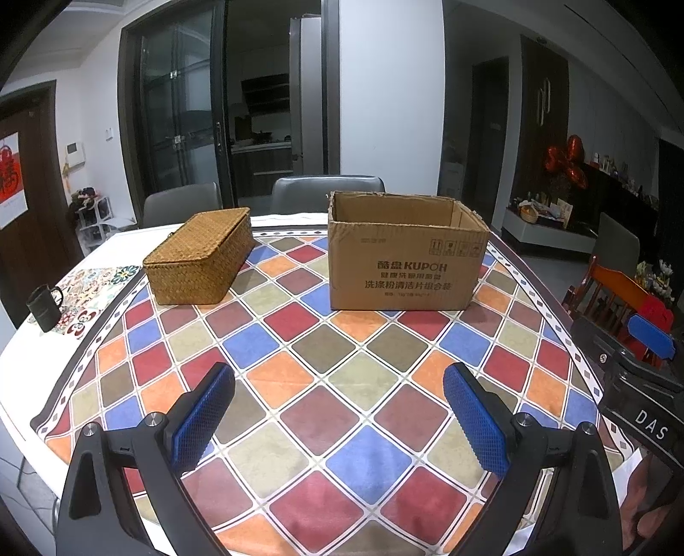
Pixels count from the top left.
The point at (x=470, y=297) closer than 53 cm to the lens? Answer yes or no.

Yes.

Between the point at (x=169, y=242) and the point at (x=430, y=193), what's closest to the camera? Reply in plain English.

Closer: the point at (x=169, y=242)

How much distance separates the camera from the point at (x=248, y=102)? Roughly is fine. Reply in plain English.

278 cm from the camera.

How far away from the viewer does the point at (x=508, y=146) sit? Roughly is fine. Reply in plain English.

195 cm from the camera.

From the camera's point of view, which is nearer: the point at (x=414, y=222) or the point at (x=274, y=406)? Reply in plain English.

The nearer one is the point at (x=274, y=406).

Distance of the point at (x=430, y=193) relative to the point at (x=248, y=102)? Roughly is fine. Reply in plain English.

Somewhere around 301 cm.

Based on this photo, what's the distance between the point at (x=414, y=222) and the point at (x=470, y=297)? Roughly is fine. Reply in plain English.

Around 17 cm.

